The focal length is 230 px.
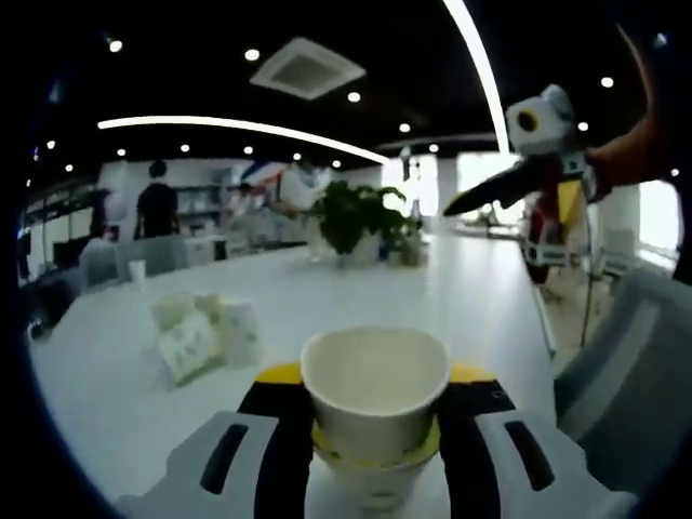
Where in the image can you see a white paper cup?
[375,391]

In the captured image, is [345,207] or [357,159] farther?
[357,159]

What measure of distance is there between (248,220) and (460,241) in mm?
2156

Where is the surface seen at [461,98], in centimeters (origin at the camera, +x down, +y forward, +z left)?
(-261.4, 271.5, -144.2)

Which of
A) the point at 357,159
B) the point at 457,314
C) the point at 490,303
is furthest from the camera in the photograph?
the point at 357,159

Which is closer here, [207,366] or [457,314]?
[207,366]

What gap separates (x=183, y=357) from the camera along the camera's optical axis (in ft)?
0.59

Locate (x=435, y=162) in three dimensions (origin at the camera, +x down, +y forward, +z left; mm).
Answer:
(-2631, 5345, -1690)

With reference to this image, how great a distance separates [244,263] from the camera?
35.08 inches

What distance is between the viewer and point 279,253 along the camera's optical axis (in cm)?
111.7

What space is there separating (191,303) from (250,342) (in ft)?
0.34

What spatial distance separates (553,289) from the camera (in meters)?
2.58

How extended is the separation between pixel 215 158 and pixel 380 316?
18.143 feet

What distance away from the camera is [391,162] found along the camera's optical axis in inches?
225.39

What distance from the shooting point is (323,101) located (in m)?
3.04

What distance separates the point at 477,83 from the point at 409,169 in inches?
78.72

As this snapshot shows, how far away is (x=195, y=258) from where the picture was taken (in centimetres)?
210.2

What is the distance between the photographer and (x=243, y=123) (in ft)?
8.97
